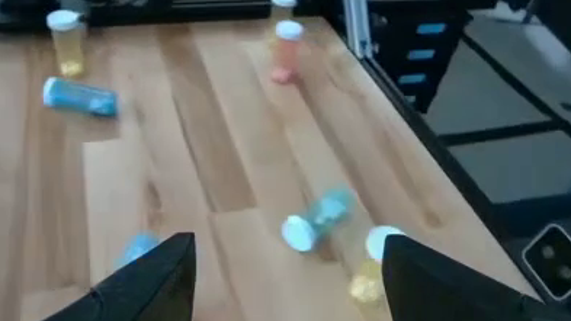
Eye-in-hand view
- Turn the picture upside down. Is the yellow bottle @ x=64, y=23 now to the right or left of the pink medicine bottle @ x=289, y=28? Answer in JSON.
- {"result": "right"}
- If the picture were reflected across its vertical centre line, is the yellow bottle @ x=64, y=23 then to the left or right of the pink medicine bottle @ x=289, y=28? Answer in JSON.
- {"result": "right"}
